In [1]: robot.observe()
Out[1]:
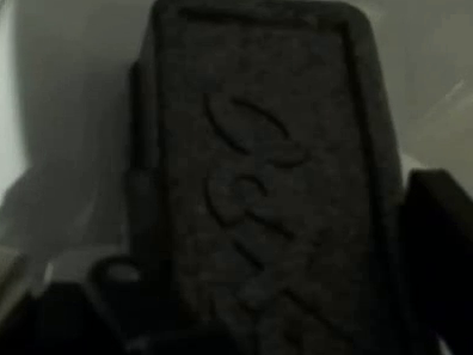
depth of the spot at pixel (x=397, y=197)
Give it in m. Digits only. 0.173
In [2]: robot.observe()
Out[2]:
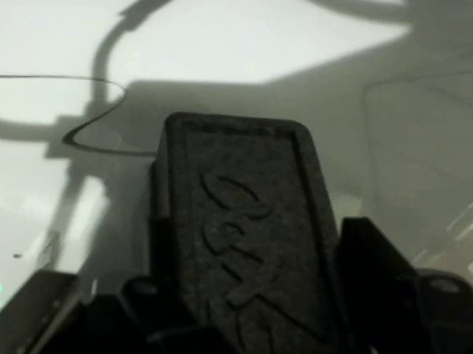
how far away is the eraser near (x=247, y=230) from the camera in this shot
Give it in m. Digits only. 0.166
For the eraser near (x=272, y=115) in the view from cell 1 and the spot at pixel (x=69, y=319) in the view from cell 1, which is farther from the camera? eraser near (x=272, y=115) in the view from cell 1
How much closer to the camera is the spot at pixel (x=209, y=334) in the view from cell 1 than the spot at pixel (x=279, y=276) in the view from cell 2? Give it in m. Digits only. 0.054
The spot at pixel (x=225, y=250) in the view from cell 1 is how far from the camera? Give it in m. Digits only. 0.159
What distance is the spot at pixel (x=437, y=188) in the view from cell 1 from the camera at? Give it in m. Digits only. 0.161
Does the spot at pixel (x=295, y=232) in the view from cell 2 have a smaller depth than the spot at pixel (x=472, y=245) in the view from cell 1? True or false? False.
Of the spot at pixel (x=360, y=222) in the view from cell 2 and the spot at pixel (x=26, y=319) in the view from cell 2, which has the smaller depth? spot at pixel (x=26, y=319) in the view from cell 2
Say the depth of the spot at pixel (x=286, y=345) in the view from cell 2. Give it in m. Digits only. 0.144
